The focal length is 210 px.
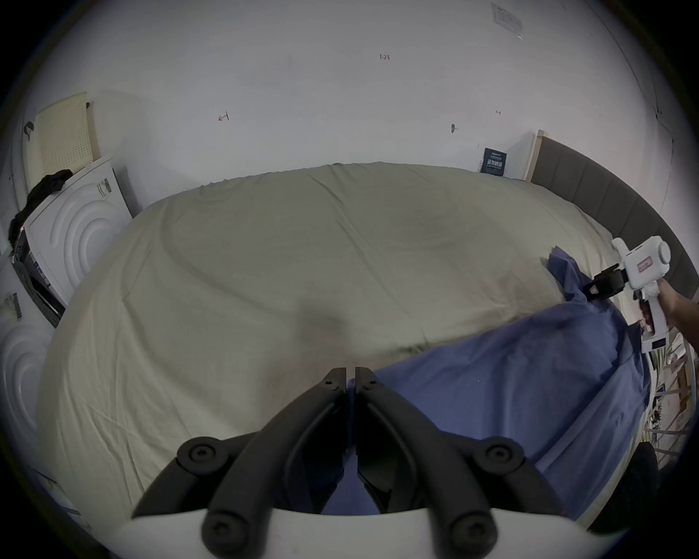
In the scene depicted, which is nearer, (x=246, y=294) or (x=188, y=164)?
(x=246, y=294)

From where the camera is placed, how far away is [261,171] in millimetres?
741

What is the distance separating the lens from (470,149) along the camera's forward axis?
77.1 cm

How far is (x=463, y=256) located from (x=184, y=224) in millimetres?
615

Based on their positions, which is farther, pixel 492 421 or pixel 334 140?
pixel 334 140

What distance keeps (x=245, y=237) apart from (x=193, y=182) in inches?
28.80

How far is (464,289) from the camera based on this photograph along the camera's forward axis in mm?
249

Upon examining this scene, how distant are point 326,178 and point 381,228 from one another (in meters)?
0.320

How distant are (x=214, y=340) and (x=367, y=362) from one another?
17.1 cm

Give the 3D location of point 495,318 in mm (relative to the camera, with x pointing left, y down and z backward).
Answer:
(-182, 48, -214)

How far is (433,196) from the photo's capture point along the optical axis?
0.473 meters

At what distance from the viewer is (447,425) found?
140mm

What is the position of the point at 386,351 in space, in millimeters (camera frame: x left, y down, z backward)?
(-36, 70, -194)

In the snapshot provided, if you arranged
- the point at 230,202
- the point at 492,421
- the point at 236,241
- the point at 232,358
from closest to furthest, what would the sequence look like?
the point at 492,421, the point at 232,358, the point at 236,241, the point at 230,202

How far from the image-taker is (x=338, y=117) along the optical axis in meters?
0.644

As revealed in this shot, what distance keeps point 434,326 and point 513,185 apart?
903 mm

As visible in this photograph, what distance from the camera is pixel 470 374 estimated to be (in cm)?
16.9

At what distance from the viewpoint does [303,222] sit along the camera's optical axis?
14.54 inches

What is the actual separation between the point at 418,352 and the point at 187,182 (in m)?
1.083

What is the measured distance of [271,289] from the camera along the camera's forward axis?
0.251m

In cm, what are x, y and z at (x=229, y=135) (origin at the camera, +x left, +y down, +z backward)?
(48.4, -58.6, -60.6)

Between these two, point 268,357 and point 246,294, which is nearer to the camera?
point 268,357

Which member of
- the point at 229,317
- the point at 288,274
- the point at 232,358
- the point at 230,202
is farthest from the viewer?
the point at 230,202
